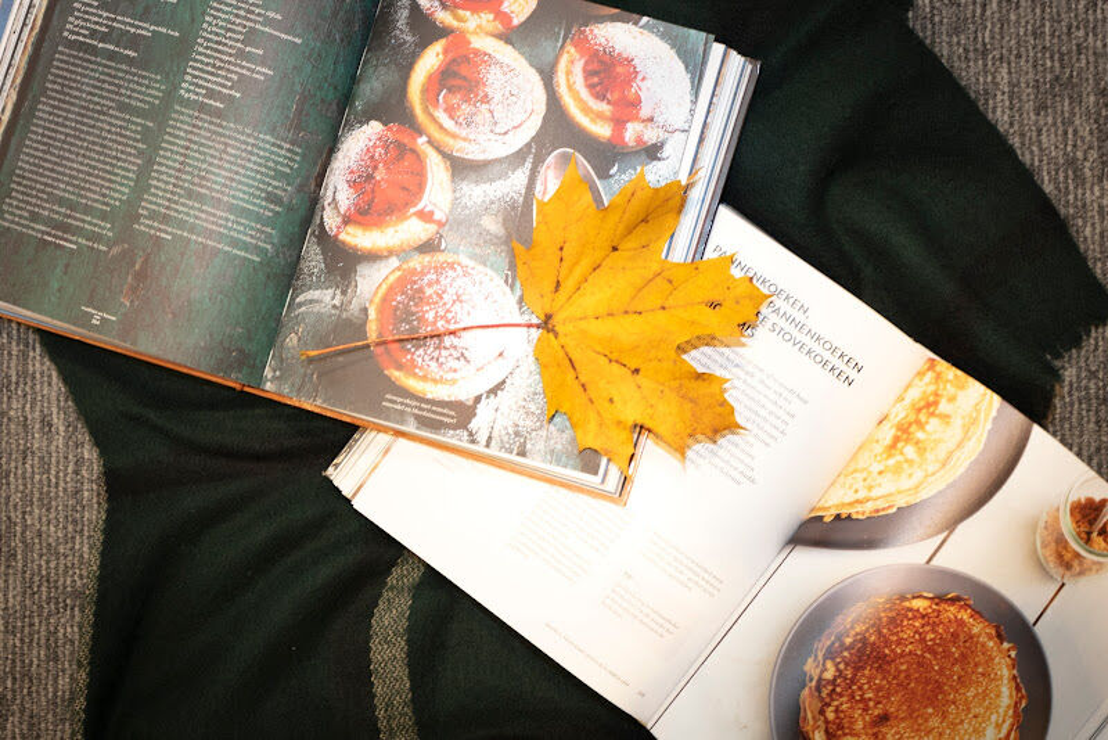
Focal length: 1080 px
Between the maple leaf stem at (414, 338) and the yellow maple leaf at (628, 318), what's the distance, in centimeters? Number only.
10.4
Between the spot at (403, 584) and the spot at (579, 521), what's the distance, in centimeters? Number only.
9.7
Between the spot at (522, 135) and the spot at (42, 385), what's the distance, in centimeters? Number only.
27.8
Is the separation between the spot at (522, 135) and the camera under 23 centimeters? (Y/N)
N
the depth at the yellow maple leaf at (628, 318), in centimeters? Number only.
50.6
